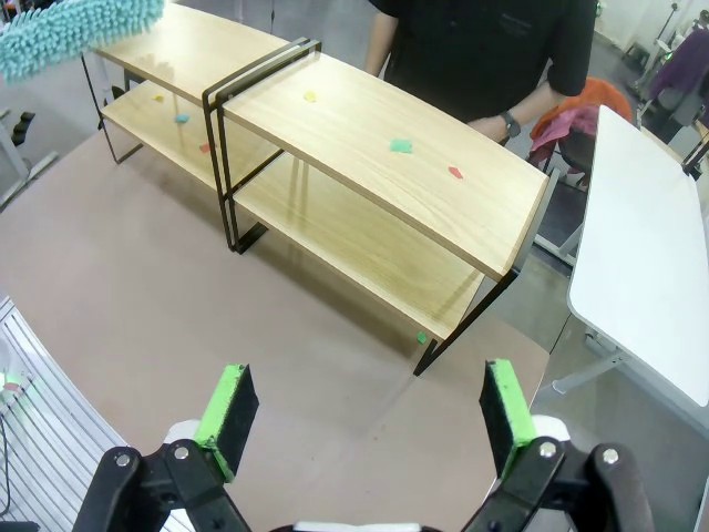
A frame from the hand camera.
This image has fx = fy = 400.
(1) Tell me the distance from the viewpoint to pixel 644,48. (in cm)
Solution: 346.1 centimetres
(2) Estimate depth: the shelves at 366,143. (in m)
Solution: 0.456 metres
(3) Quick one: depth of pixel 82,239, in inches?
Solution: 27.5 inches
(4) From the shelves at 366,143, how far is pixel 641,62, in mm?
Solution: 5438 millimetres
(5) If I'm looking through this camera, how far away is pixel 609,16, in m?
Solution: 3.538 metres
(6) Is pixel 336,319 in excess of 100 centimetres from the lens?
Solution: No
